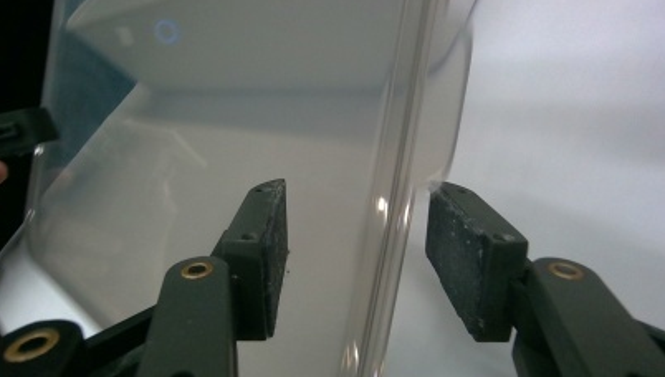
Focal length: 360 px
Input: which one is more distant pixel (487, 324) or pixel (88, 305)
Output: pixel (88, 305)
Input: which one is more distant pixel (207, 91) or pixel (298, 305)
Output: pixel (207, 91)
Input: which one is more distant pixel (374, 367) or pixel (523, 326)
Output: pixel (374, 367)
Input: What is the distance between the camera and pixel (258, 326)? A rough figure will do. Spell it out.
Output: eight centimetres
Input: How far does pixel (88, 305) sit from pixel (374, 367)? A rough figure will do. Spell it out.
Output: twenty centimetres
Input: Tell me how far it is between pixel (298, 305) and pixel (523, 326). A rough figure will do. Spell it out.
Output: nine centimetres
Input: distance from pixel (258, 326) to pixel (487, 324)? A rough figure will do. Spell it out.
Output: five centimetres
